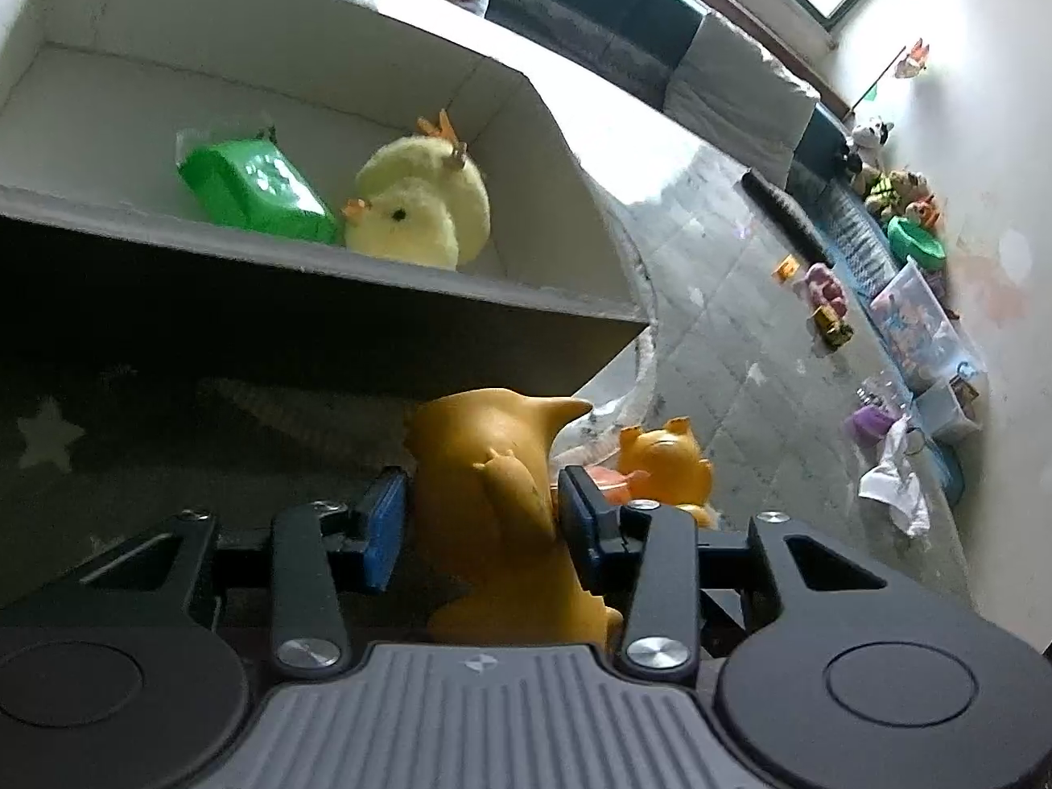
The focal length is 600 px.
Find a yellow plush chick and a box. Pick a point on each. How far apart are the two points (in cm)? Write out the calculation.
Yellow plush chick: pixel (432, 157), depth ≈ 23.8 cm
Box: pixel (30, 215), depth ≈ 11.3 cm
Difference across the image ≈ 10.0 cm
Depth difference = 23.8 − 11.3 = 12.5 cm
Straight-line distance = √(difference across the image² + depth difference²) = √(10.0² + 12.5²) = 16.0 cm
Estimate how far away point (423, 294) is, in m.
0.175
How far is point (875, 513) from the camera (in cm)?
38.8
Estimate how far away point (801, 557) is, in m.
0.083
